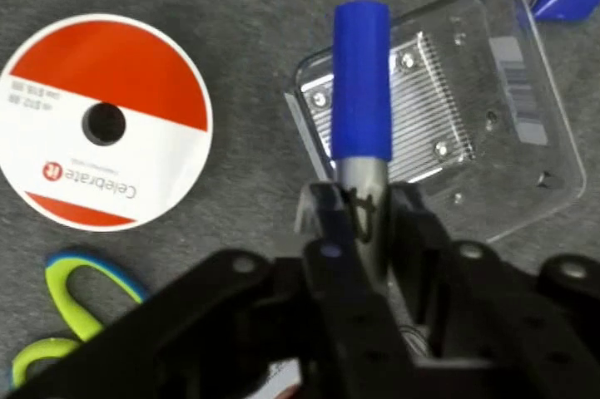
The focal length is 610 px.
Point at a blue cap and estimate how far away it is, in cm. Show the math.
Location: (361, 135)
Opposite edges: (334, 80), (389, 80)
Size in pixels = 389 - 334 = 55 px
True size ~ 1.5 cm
Distance from the camera = focal length * true size / size in pixels = 610 * 1.5 / 55 = 16.6 cm
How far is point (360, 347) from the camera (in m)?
0.09
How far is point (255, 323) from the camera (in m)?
0.12
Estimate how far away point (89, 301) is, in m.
0.31
